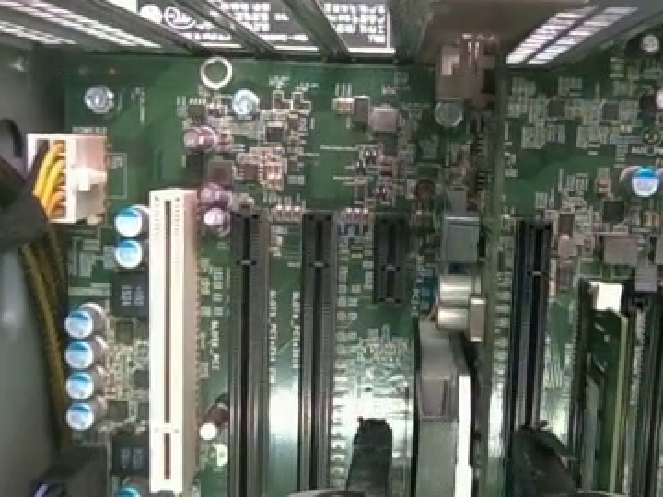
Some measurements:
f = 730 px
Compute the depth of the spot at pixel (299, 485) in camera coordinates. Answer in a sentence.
The z-distance from the camera to the spot at pixel (299, 485) is 222 mm.
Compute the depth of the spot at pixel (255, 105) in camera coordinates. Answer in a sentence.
The z-distance from the camera to the spot at pixel (255, 105) is 209 mm.
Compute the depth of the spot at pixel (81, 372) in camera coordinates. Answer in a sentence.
The z-distance from the camera to the spot at pixel (81, 372) is 217 mm.
